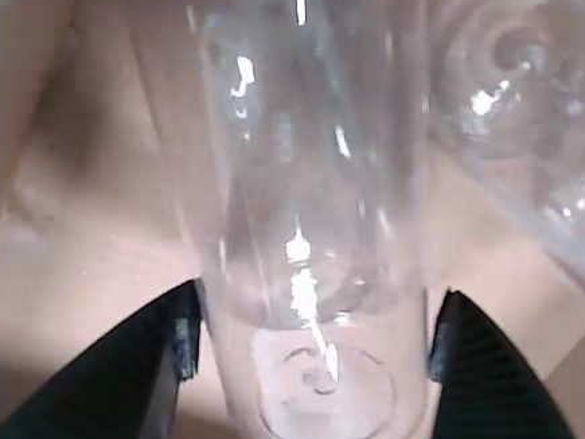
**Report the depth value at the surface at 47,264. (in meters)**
0.131 meters

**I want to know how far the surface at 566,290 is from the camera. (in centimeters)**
15.4 centimeters

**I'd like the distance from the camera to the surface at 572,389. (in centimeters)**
16.3 centimeters

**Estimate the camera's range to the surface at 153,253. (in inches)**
5.2 inches

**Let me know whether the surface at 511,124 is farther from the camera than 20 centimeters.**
No

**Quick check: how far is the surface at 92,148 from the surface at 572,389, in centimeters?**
13.5 centimeters

